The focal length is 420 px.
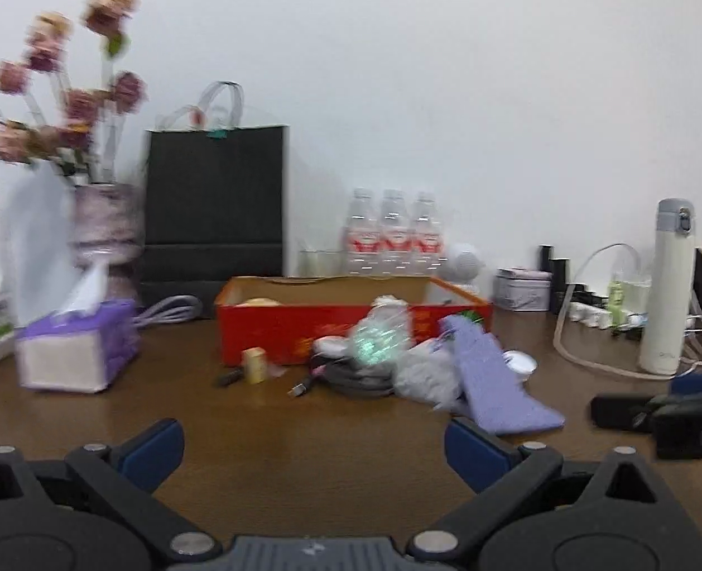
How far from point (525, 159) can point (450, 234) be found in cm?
25.7

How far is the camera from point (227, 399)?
1.200 feet

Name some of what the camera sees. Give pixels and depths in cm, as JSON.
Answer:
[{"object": "purple cloth pouch", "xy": [496, 386], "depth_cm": 35.7}, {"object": "red cardboard box", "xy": [335, 331], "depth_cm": 46.2}, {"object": "purple tissue box", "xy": [75, 350], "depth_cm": 33.6}, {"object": "small yellow block", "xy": [255, 365], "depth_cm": 40.7}, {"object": "crumpled iridescent plastic bag", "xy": [376, 339], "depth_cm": 39.6}]

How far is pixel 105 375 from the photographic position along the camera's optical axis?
35.3 cm

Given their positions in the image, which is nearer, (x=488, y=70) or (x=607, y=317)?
(x=607, y=317)

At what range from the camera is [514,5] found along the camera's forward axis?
2.580 feet

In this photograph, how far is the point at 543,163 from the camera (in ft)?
2.801

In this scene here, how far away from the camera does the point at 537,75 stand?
82.1cm

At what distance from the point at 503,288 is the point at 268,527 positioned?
743 mm

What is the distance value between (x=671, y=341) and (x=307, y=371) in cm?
47.5

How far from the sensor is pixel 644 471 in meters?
0.071

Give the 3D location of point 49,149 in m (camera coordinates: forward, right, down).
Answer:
(0.544, -0.502, -0.245)

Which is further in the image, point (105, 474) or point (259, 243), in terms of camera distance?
point (259, 243)

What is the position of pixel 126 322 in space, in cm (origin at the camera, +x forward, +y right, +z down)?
(43.0, -25.8, 3.9)

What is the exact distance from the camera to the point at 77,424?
11.19 inches

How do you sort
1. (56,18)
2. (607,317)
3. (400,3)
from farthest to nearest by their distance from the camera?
1. (400,3)
2. (607,317)
3. (56,18)

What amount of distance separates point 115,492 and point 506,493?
0.259 ft

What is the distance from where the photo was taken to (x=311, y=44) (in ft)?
2.426
